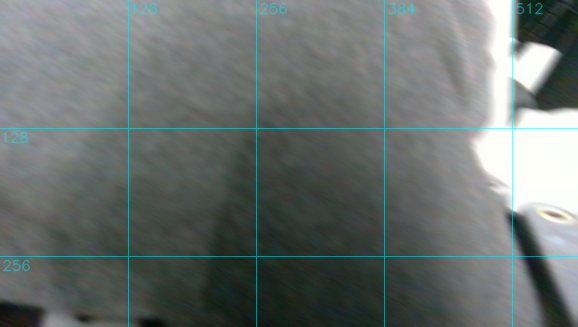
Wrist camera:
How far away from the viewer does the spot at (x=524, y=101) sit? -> Approx. 28.1 cm.
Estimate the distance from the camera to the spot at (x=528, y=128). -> Approx. 25.2 cm.
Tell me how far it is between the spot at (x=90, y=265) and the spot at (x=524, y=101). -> Approx. 35.6 cm.
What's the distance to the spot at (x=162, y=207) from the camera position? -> Approx. 4.8 cm.
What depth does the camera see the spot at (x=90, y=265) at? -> Approx. 4.9 cm.
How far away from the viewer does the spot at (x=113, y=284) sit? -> Approx. 4.9 cm.
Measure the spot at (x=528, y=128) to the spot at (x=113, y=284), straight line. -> Approx. 31.4 cm.
